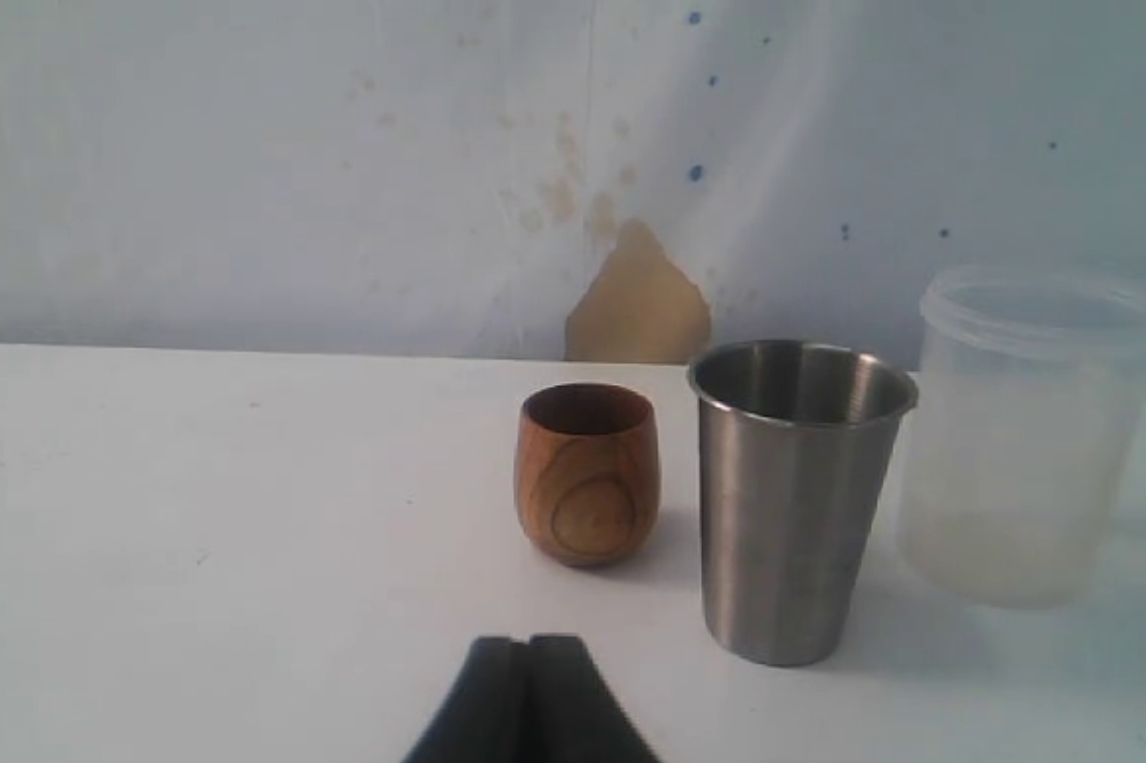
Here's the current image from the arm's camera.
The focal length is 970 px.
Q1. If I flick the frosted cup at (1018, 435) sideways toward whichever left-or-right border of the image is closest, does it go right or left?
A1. right

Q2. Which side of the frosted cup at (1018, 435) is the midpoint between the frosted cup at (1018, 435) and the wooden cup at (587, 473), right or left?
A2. left

